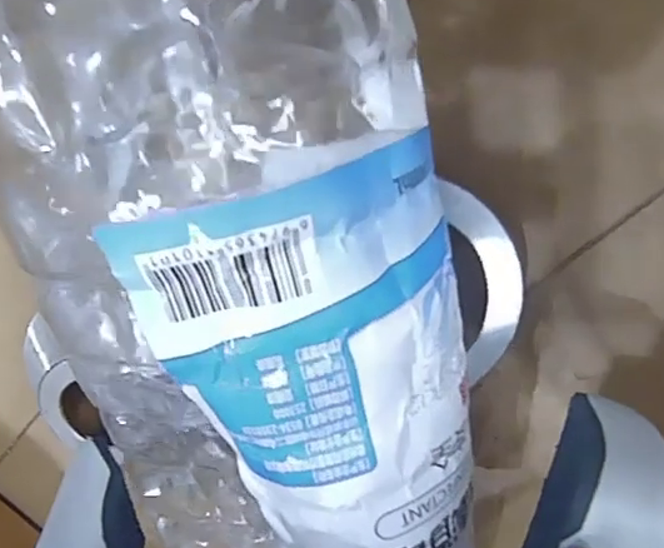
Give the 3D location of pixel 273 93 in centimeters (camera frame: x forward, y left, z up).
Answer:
(7.2, 0.7, 1.9)

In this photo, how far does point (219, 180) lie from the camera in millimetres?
71

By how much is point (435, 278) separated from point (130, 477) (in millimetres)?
65

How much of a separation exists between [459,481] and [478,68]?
85 millimetres

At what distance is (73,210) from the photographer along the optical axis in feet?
0.26

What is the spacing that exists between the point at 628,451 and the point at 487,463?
0.232 feet

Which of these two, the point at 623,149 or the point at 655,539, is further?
the point at 623,149

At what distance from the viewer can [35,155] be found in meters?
0.08

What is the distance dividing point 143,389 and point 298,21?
0.06 meters

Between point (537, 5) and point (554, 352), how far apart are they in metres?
0.07

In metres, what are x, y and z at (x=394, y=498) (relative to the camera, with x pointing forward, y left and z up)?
(0.090, -0.009, -0.036)

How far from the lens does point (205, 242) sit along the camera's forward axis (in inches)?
2.79

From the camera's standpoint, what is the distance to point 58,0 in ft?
0.24

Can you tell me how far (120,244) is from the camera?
0.07 metres

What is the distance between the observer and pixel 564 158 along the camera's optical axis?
133 mm

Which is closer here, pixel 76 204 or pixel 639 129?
pixel 76 204

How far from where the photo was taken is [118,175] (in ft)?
0.24

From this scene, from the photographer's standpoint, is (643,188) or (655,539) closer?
(655,539)

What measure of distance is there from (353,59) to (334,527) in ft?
0.21

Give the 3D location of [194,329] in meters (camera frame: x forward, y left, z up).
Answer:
(0.075, 0.017, -0.008)

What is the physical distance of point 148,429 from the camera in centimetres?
10.0
